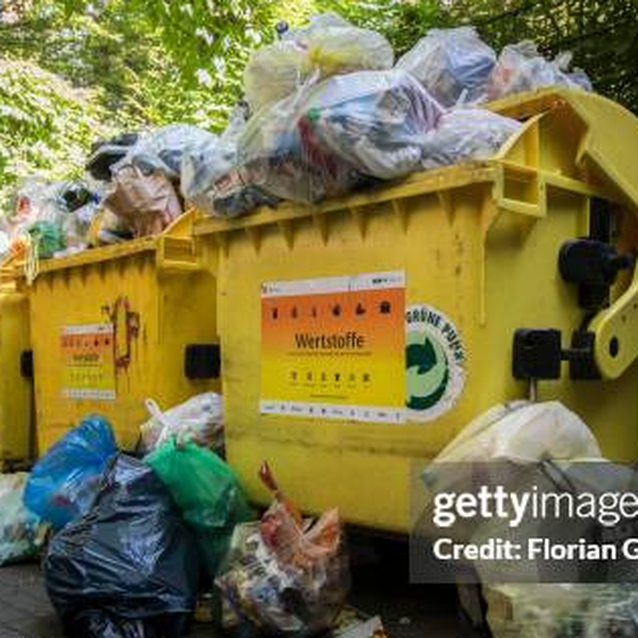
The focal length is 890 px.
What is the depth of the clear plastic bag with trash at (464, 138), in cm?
314.6
